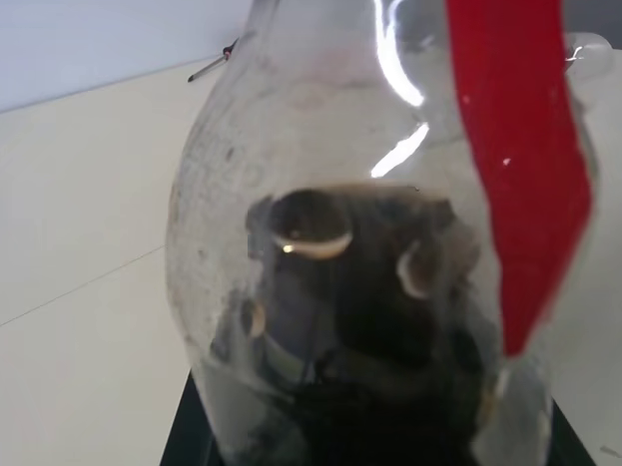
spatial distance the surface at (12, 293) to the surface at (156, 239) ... 0.091 m
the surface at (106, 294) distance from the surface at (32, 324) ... 0.041 m
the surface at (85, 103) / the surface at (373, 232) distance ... 0.494 m
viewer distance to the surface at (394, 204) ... 0.220 m
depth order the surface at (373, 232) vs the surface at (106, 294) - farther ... The surface at (106, 294)
